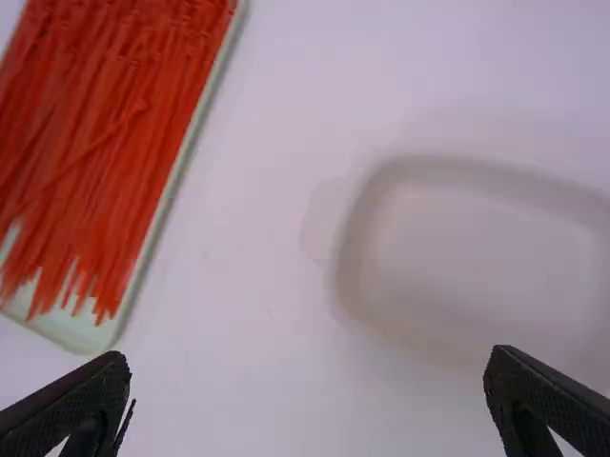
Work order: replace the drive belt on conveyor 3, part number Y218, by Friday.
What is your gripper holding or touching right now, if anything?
Nothing that can be seen

What's the distance to the spot at 273,377 from the camera position?
Around 29.2 cm.

camera to the white dish near 353,266 distance pls
Around 29.1 cm.

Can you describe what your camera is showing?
Two black gripper fingers are over a white surface with a shallow pale tray full of thin red strips on the left and an empty-looking, blurry white container on the right.

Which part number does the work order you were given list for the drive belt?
The work order lists part number Y218.

How far is the spot at 305,235 from where the picture was taken?
Around 30.4 cm.

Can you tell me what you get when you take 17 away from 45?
Taking 17 away from 45 leaves 28.

How far apart, point to point, are the white dish near 353,266 and the spot at 169,123?
Around 21.2 cm.

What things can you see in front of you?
I can see a pale tray, a bunch of thin red strips, a blurry white container, a white surface and two black gripper fingers.

